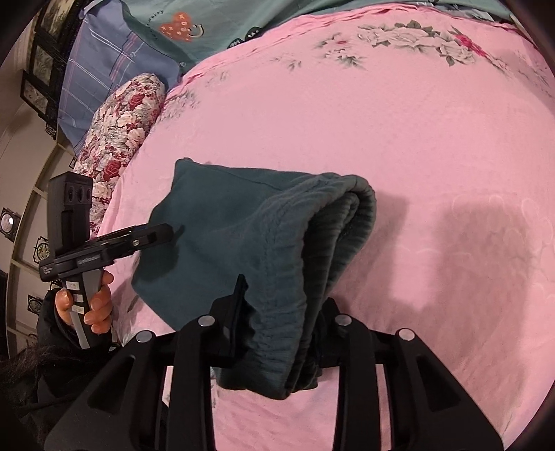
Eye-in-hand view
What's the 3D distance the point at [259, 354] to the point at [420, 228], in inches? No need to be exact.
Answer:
5
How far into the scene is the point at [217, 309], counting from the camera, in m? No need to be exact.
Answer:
0.09
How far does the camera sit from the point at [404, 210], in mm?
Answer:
124
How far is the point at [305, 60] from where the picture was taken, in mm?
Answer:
278
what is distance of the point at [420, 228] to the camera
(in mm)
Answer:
114
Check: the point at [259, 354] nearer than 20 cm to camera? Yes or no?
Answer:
Yes
